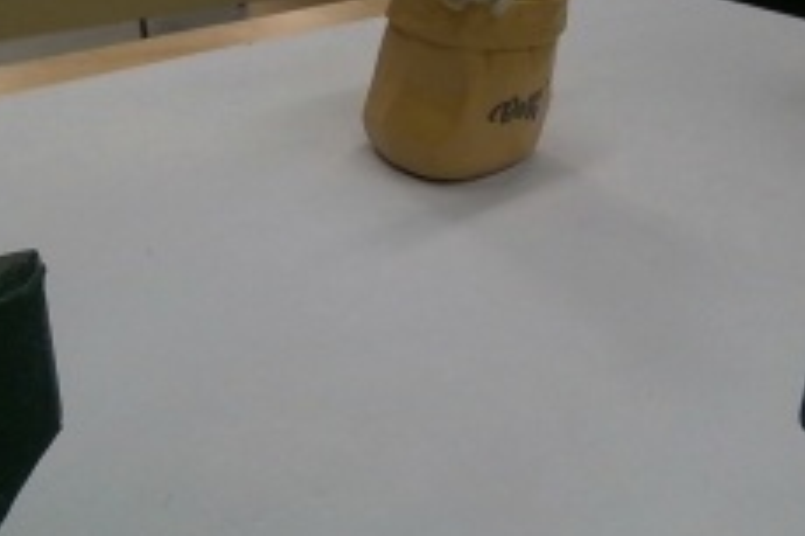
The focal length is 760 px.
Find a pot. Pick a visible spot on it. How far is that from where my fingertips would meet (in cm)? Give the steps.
Where the fingertips would meet: pixel (417, 283), depth ≈ 11.2 cm
Pot: pixel (463, 75), depth ≈ 30.5 cm
Forward = object depth − fingertip depth = 30.5 − 11.2 = 19.3 cm
Right of the fingertips ≈ 3.6 cm
Down from the fingertips ≈ -8.0 cm
Straight-line distance = √(forward² + right² + down²) = √(19.3² + 3.6² + (-8.0)²) = 21.2 cm
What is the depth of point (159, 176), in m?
0.326
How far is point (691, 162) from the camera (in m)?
0.365
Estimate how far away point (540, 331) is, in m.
0.252
